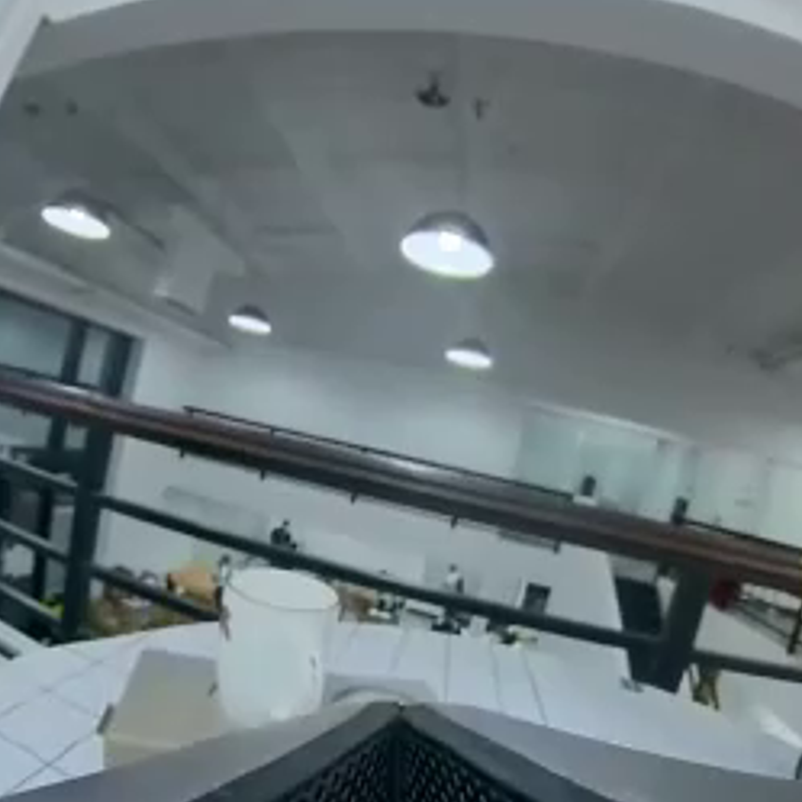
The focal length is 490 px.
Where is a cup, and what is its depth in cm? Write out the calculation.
Pixel: (278, 616)
Opposite edges: (221, 645), (324, 651)
Span in the image = sqrt((324 - 221)^2 + (651 - 645)^2) = 103 px
Real span ≈ 6.3 cm
Distance = focal length * real span / span in the image = 490 * 6.3 / 103 = 30.0 cm
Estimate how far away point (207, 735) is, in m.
0.265
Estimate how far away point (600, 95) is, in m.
2.281
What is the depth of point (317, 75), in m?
2.508
